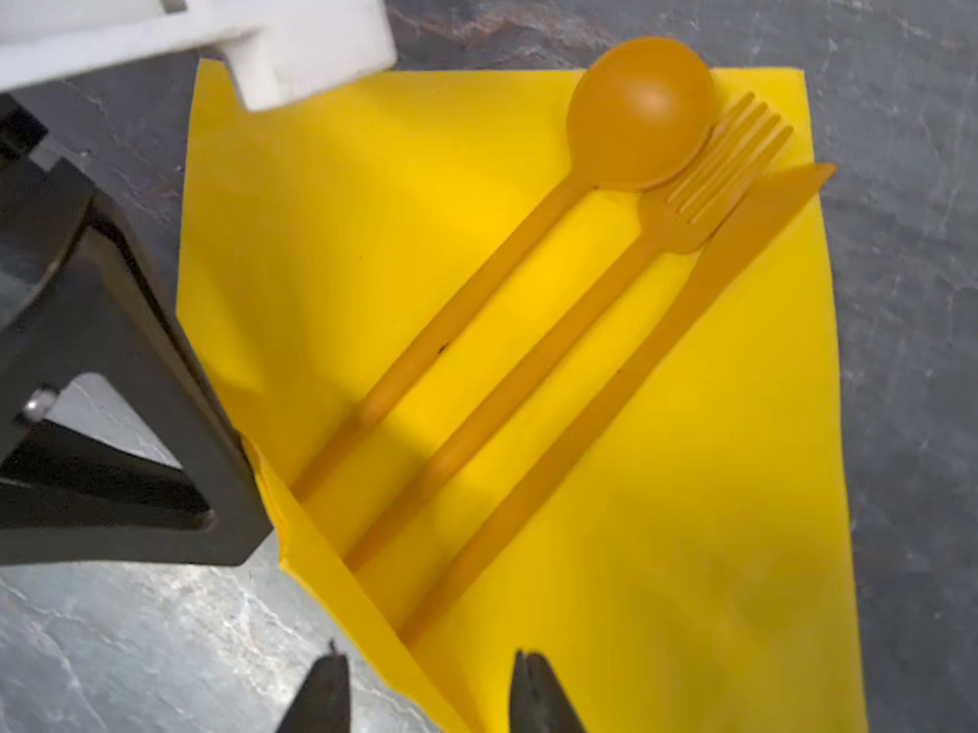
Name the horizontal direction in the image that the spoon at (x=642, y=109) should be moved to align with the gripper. Left
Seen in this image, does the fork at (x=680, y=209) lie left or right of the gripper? Right
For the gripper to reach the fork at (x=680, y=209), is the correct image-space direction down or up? Up
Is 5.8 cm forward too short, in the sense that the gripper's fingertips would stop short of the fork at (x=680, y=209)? Yep
